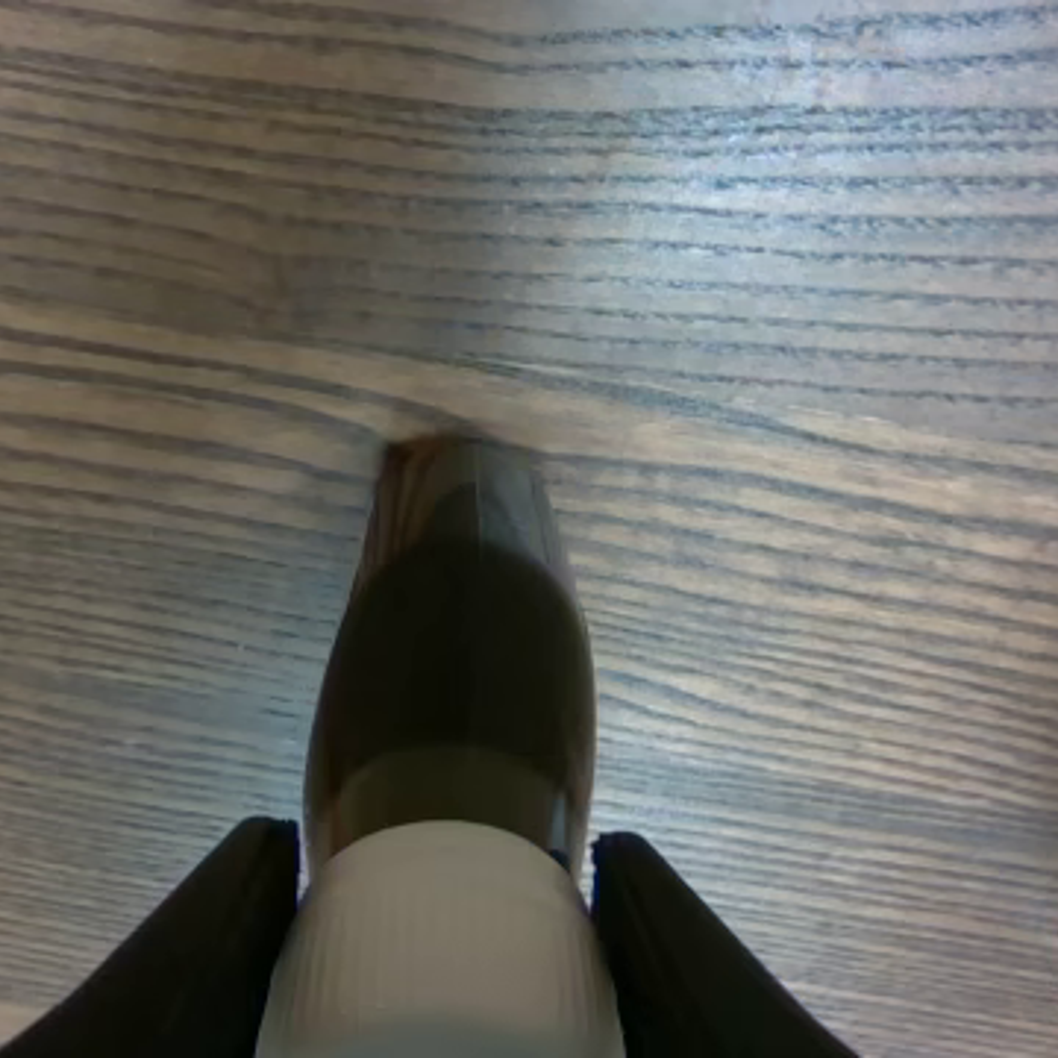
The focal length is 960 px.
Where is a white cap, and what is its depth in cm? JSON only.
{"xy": [439, 965], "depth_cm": 6.7}
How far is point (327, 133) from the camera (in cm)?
14.9
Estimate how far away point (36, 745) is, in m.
0.191
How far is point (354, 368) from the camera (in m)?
0.162
